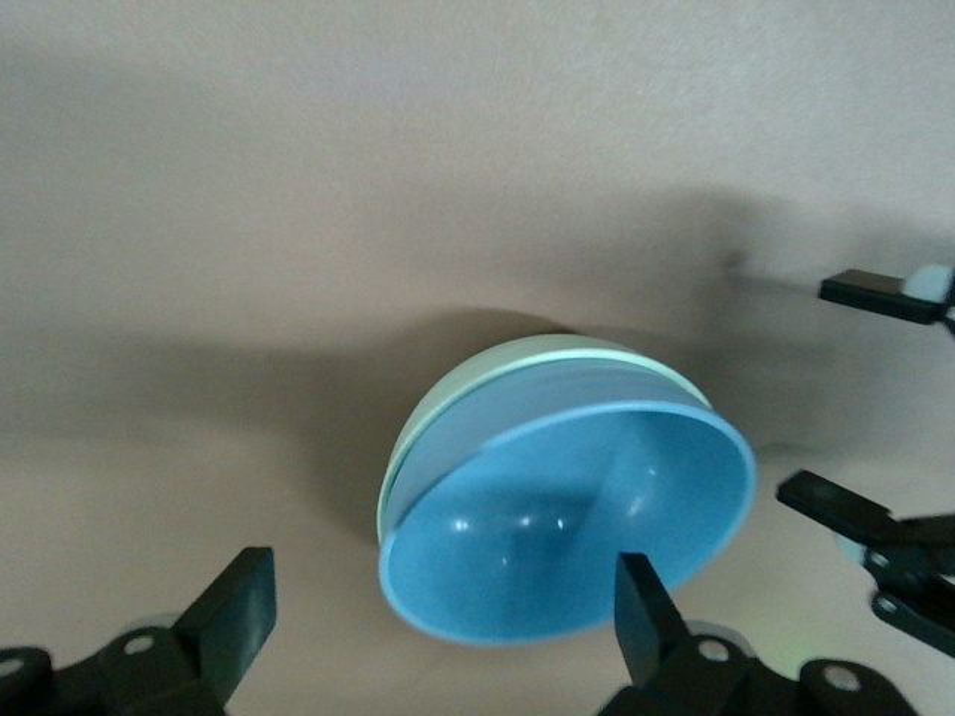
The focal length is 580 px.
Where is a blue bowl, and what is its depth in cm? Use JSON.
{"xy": [569, 463], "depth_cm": 25.9}
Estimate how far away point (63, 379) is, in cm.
21.6
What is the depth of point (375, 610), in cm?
29.7
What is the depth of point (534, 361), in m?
0.199
